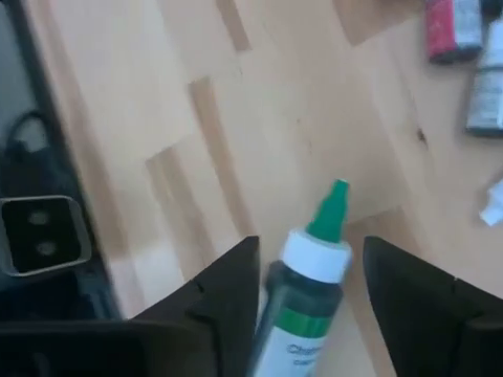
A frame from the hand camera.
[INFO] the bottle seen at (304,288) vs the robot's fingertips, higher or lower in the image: lower
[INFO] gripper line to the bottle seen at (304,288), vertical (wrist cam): down: 3 cm
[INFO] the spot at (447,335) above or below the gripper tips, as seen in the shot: below
